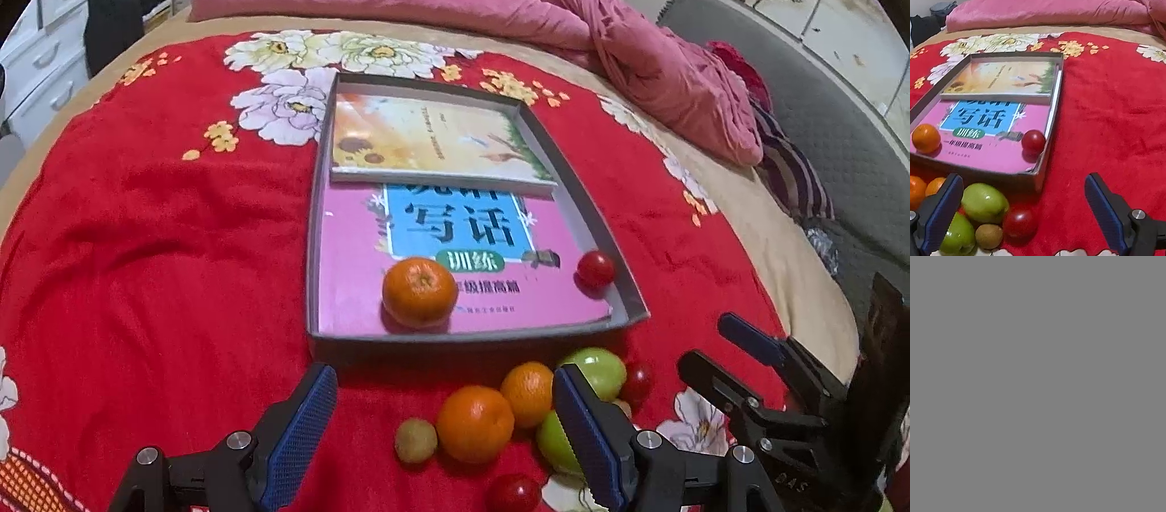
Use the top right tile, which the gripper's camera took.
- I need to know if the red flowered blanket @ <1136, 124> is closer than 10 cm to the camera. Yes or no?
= no
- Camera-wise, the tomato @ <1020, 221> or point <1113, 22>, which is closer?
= tomato @ <1020, 221>
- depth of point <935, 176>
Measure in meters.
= 0.209
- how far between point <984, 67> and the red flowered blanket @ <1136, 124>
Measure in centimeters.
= 32.7
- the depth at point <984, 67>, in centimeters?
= 40.0
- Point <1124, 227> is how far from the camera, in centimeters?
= 6.8
